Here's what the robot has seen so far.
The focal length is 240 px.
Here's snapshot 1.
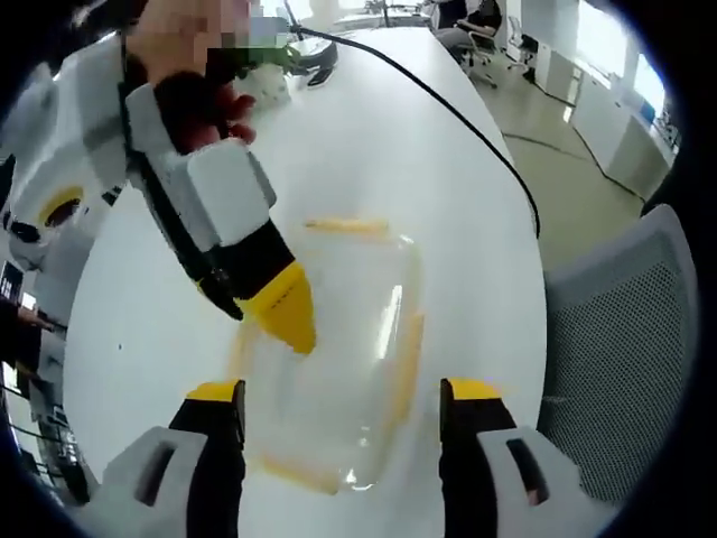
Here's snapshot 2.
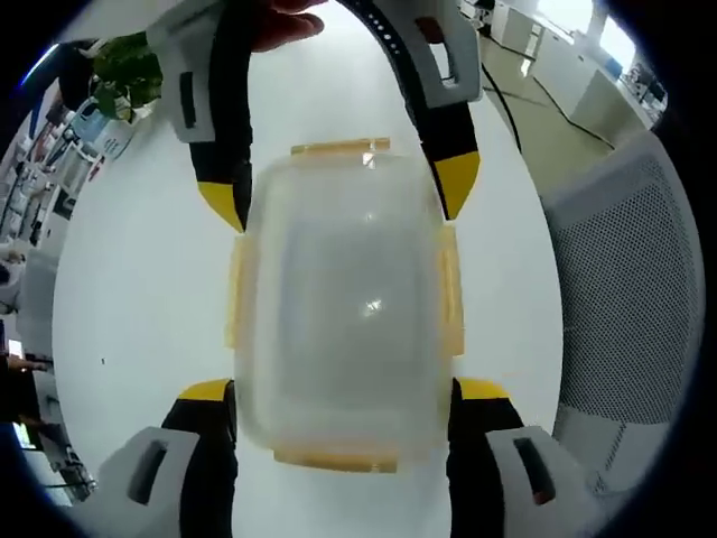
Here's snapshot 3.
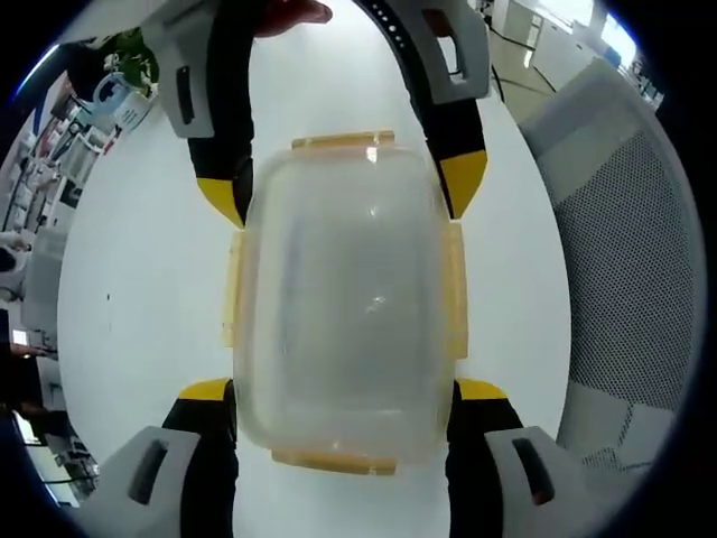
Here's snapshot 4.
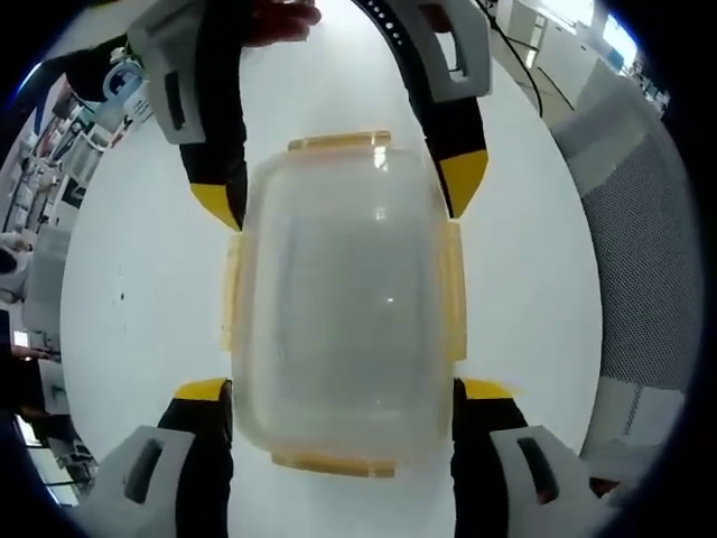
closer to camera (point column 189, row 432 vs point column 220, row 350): point column 189, row 432
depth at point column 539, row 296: 6 inches
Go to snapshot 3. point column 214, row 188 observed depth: 4 inches
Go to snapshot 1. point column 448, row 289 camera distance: 8 inches
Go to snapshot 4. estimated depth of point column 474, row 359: 6 inches
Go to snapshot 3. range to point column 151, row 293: 8 inches
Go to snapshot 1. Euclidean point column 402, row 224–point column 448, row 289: 3 inches
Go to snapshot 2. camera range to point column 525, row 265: 7 inches
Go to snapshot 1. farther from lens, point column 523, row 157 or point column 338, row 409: point column 523, row 157
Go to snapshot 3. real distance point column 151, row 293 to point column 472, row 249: 14 inches
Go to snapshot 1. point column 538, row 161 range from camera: 48 inches
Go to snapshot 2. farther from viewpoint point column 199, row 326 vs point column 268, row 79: point column 268, row 79
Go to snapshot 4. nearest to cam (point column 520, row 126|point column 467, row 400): point column 467, row 400
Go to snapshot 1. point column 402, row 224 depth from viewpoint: 10 inches
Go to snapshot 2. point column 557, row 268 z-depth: 7 inches
